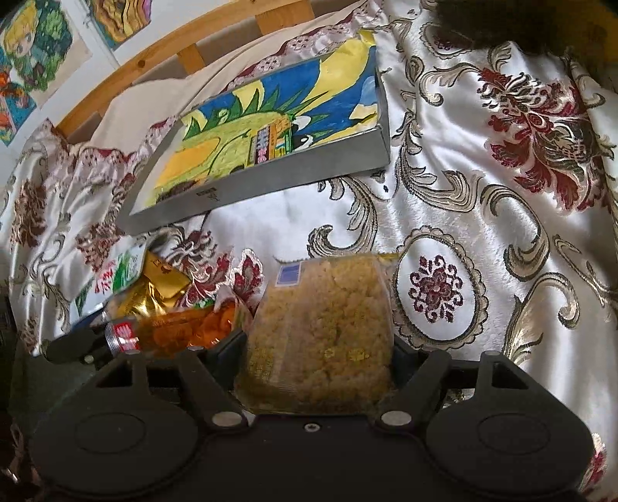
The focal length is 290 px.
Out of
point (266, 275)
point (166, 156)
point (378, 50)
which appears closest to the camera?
point (266, 275)

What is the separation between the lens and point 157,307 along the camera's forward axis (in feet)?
0.766

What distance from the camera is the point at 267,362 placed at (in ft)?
0.388

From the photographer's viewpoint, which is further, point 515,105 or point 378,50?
point 378,50

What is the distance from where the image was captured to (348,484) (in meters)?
0.039

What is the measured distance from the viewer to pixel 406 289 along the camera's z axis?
0.571 feet

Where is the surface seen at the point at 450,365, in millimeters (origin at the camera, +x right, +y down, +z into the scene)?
(44, 32, 81)

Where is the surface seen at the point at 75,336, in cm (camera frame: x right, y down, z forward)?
(-17.9, 5.3, 15.8)

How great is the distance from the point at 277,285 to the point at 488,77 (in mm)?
270

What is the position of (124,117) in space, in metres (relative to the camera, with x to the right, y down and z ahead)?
(-0.409, -0.325, 0.467)

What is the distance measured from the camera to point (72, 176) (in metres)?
0.419

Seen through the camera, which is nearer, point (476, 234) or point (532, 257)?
point (532, 257)

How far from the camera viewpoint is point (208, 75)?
44.7cm

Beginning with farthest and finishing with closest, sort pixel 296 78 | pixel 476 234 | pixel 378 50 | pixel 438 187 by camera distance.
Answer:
1. pixel 296 78
2. pixel 378 50
3. pixel 438 187
4. pixel 476 234

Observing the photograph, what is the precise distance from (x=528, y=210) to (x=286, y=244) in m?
0.180

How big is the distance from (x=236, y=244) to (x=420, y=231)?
14.8cm

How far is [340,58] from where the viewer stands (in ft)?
1.058

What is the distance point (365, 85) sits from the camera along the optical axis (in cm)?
26.2

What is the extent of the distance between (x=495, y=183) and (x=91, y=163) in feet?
2.175

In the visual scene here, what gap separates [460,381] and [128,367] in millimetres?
105

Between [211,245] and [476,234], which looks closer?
[476,234]

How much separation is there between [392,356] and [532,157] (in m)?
0.193

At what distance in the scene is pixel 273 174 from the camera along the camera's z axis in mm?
232
